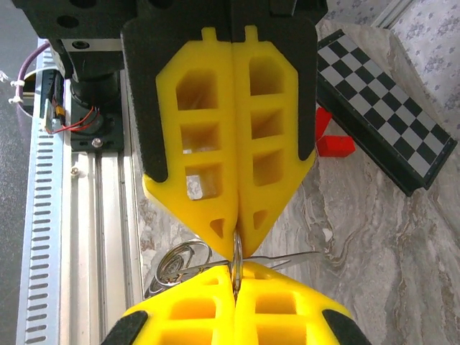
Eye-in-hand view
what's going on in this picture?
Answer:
yellow gripper fingers are pinching a thin, shiny metal object above a marble-patterned surface, with a checkered board and a red object nearby.
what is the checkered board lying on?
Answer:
the marble-patterned surface
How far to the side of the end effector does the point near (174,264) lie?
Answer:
left 76 mm
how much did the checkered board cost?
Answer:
can't tell from the photo
